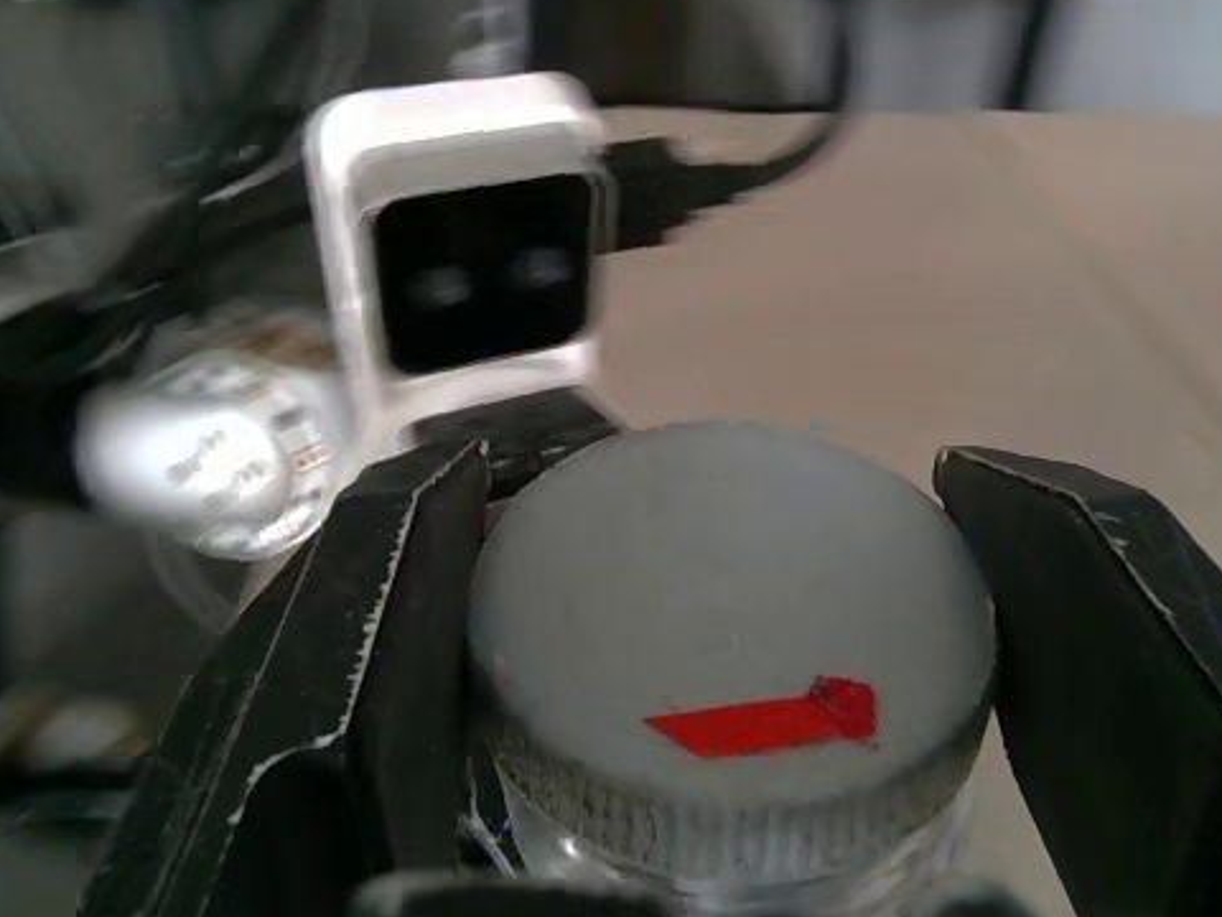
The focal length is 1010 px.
To grasp the grey lid at pixel (729, 607), what opening width is needed? Use a full sentence.
Answer:
Edge to edge, the grey lid at pixel (729, 607) spans 4.2cm.
Compute the depth of the grey lid at pixel (729, 607) in camera coordinates. Use a full sentence.
Answer:
Relative to the camera, the grey lid at pixel (729, 607) sits at a depth of 8.5cm.
